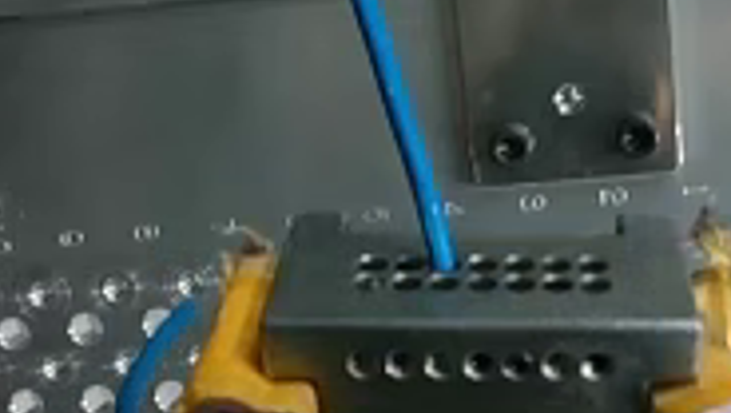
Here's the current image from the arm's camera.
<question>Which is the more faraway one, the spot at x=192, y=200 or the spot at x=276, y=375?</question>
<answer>the spot at x=192, y=200</answer>
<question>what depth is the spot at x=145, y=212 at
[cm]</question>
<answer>approx. 30.9 cm</answer>
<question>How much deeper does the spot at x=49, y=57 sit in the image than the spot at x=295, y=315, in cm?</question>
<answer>approx. 18.8 cm</answer>
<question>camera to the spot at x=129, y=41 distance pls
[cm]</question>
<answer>approx. 30.3 cm</answer>
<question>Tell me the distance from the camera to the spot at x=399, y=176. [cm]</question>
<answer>approx. 29.5 cm</answer>
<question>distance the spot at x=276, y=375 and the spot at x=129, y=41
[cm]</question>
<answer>approx. 19.6 cm</answer>
